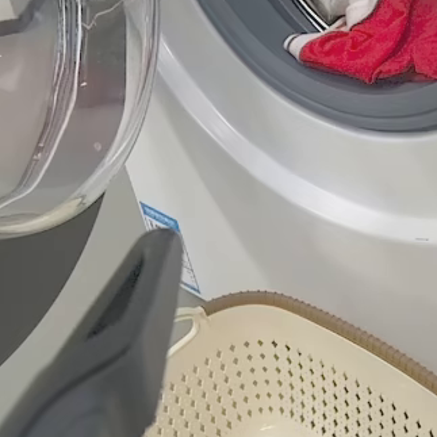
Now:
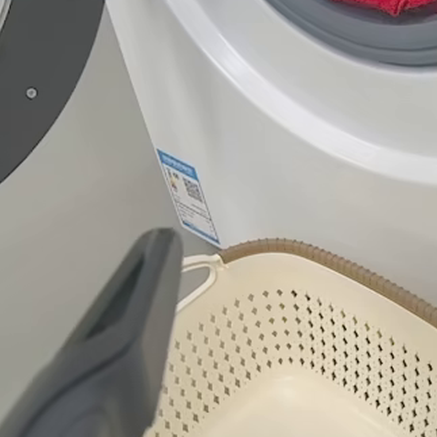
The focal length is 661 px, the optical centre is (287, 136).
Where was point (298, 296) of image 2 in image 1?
[278, 347]
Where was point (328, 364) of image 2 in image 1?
[307, 413]
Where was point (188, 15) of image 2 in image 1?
[174, 76]
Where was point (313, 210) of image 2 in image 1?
[292, 262]
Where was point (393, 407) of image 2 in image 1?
out of view
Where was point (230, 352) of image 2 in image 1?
[212, 403]
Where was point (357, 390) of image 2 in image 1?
out of view
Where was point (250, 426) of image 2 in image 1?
out of view
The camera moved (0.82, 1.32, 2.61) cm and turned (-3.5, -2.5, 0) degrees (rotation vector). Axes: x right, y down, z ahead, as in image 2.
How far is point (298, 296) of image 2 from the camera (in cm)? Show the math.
Match in image 1: (278, 347)
Lens distortion: small
Corrected for the turn = (278, 347) rotated by (3.5, 2.5, 0) degrees = (307, 303)
Disparity in x = 307 - 298 = 9 px, too small to triangulate
Depth by eye: about 55.9 cm
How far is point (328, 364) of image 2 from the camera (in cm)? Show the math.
Match in image 1: (307, 413)
Lens distortion: small
Corrected for the turn = (307, 413) rotated by (3.5, 2.5, 0) degrees = (335, 367)
Disparity in x = 335 - 328 = 7 px, too small to triangulate
Depth by eye: about 57.1 cm
